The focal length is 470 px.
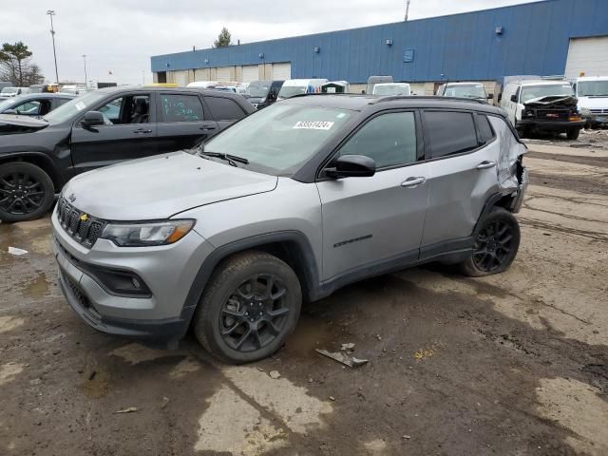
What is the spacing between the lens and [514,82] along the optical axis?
19234mm

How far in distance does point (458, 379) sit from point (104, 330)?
2.17 meters

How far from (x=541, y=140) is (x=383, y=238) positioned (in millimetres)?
16425

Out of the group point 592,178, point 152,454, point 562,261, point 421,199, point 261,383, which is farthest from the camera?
point 592,178

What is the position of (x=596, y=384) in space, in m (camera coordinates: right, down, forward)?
(1.86, 1.00, 3.01)

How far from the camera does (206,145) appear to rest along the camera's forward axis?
4074 millimetres

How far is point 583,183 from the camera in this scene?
933 centimetres

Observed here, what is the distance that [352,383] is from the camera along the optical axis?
293cm

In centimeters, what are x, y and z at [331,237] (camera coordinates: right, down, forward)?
(18, 6, 320)

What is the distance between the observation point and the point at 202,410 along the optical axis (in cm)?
264

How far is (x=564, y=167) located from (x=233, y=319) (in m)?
10.7

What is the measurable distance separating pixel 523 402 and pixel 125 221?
99.8 inches

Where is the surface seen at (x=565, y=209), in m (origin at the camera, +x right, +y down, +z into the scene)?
(4.08, -0.29, 7.35)

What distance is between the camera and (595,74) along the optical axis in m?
25.9

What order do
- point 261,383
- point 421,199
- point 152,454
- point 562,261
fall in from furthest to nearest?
point 562,261 > point 421,199 > point 261,383 > point 152,454

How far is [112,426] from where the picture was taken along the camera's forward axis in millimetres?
2502

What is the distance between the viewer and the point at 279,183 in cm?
305

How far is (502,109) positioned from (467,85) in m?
15.9

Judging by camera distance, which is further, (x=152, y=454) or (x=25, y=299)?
(x=25, y=299)

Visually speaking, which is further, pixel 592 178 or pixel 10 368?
pixel 592 178

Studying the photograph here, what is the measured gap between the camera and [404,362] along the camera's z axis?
3.17 m

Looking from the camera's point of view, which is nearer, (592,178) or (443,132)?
(443,132)

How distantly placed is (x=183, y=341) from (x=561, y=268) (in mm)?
3920
